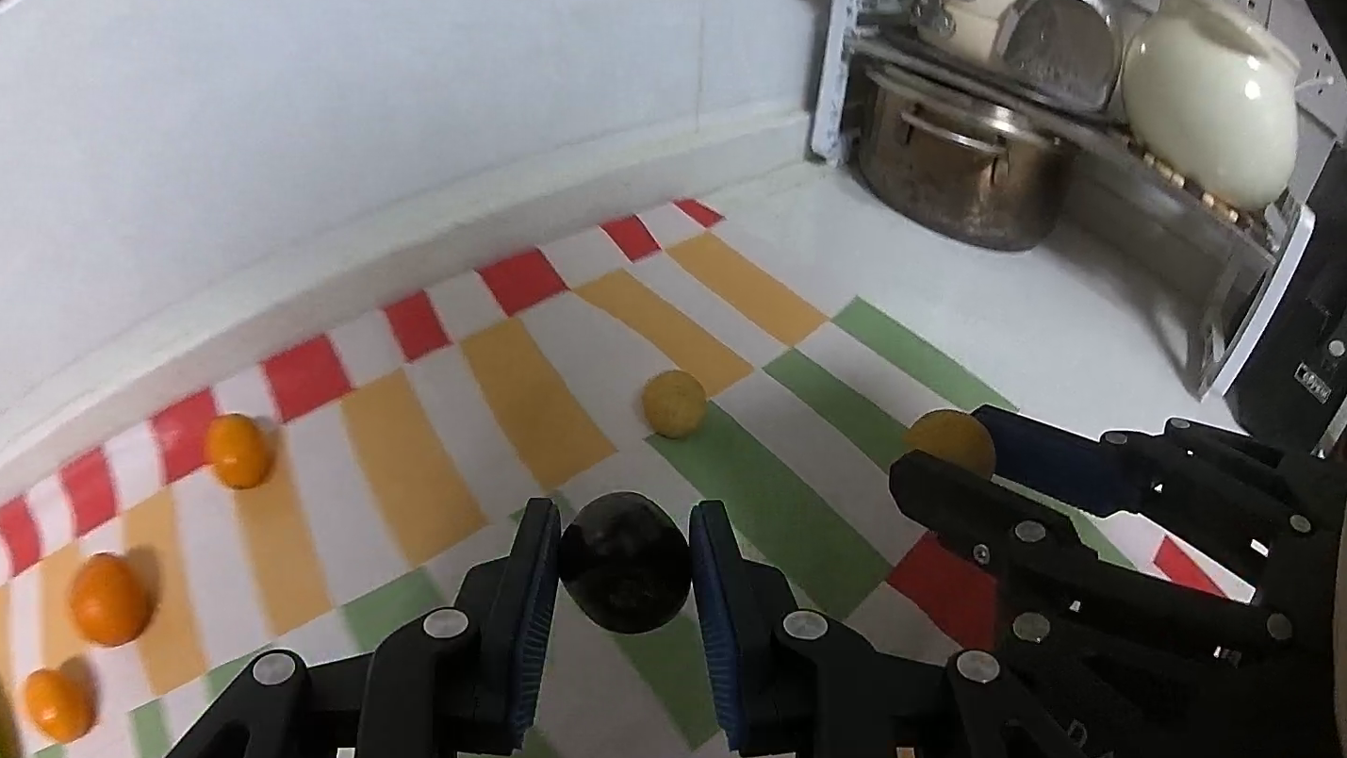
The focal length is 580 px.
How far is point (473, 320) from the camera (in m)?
0.31
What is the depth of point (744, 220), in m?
0.39
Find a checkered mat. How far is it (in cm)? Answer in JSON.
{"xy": [405, 428], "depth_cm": 25.7}
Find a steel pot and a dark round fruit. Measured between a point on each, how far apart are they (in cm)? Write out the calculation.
Steel pot: at (961, 173), depth: about 35.6 cm
Dark round fruit: at (624, 562), depth: about 10.6 cm
Offset in the image plane: about 30.7 cm
Depth offset = 35.6 - 10.6 = 25.0 cm
Straight-line distance = sqrt(offset in the image plane^2 + depth offset^2) = sqrt(30.7^2 + 25.0^2) = 39.6 cm
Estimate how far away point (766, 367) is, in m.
0.29
